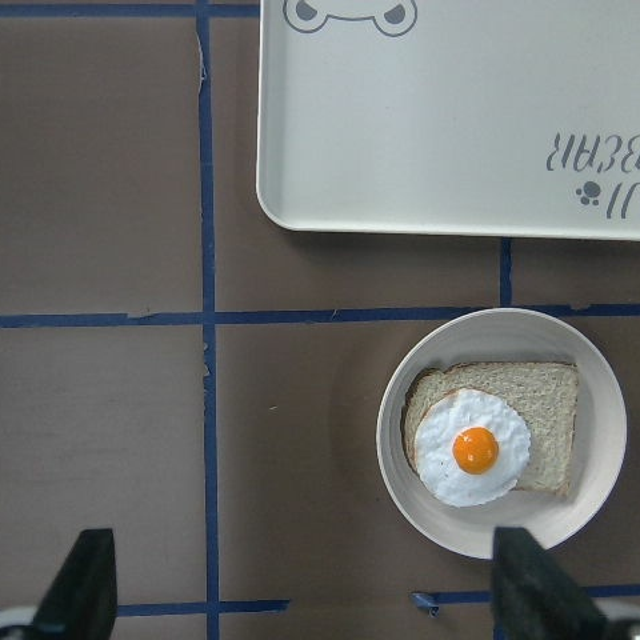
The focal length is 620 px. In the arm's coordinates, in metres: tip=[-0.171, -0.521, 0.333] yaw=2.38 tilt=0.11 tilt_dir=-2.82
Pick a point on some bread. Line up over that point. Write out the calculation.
Bread: at (542, 390)
Spot straight below the gripper: (248, 385)
Gap right in the picture ≈ 0.232 m
Gap up in the picture ≈ -0.007 m
Picture right, in the arm's axes = (cos(yaw), sin(yaw)) = (cos(2.38), sin(2.38)) = (-0.724, 0.690)
Picture up, in the arm's axes = (-sin(yaw), cos(yaw)) = (-0.690, -0.724)
Move = gap right · picture right + gap up · picture up = 0.232 · (-0.724, 0.690) + (-0.007) · (-0.690, -0.724) = (-0.163, 0.165) m
Goal = tip + move = (-0.171, -0.521) + (-0.163, 0.165) = (-0.334, -0.356) m
Length of the move = √((-0.163)² + 0.165²) = 0.232 m
Lined up before moving (within 0.02 m)? 0.232 ≥ 0.02, so no
